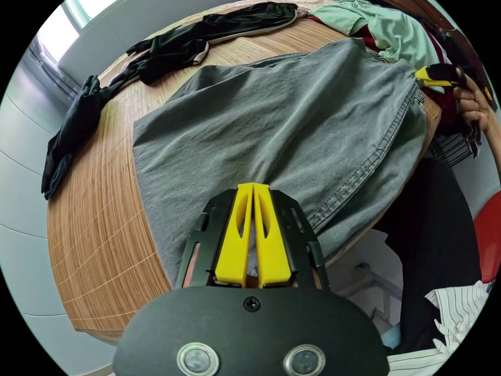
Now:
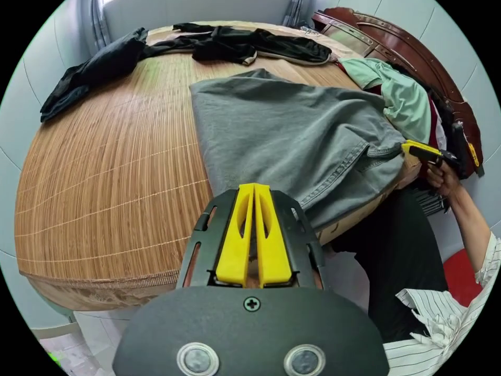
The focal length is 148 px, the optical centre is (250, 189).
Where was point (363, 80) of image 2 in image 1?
[345, 25]
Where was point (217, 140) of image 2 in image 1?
[166, 196]
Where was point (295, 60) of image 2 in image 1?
[256, 31]
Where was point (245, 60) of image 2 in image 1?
[195, 60]
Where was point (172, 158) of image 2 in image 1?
[142, 221]
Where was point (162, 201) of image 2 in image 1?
[147, 267]
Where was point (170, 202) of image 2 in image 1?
[153, 267]
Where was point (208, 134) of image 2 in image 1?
[157, 191]
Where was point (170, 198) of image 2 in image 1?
[152, 263]
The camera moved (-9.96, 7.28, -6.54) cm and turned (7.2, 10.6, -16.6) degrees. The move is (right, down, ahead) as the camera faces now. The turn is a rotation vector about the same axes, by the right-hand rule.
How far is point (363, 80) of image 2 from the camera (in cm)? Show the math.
Same point in image 1: (345, 25)
Lens distortion: too large to triangulate
Depth ≈ 53.1 cm
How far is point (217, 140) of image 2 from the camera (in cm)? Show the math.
Same point in image 1: (166, 196)
Lens distortion: too large to triangulate
Depth ≈ 23.2 cm
